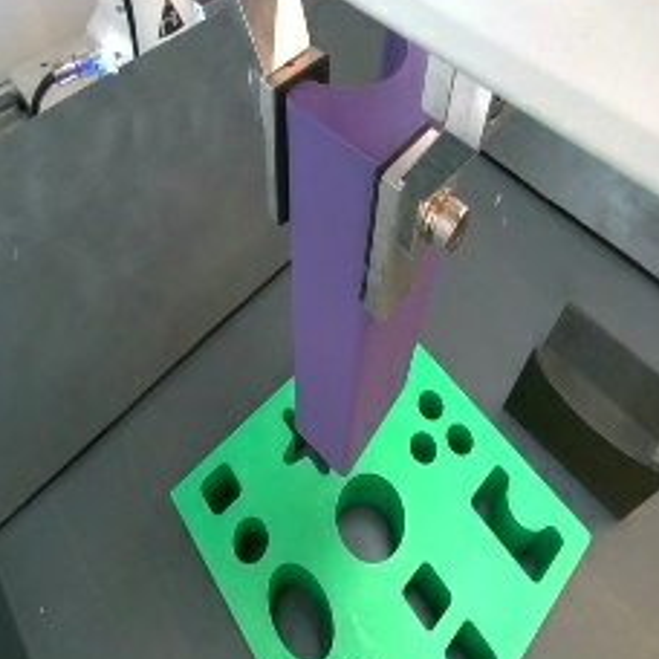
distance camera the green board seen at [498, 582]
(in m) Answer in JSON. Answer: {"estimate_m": 0.330}
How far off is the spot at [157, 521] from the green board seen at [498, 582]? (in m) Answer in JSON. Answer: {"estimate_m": 0.278}
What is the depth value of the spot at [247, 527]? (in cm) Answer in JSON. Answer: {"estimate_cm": 35.1}
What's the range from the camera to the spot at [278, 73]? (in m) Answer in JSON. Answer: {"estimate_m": 0.130}
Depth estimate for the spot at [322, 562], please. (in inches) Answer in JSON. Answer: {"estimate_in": 13.0}
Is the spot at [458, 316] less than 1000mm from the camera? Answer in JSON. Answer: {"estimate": true}
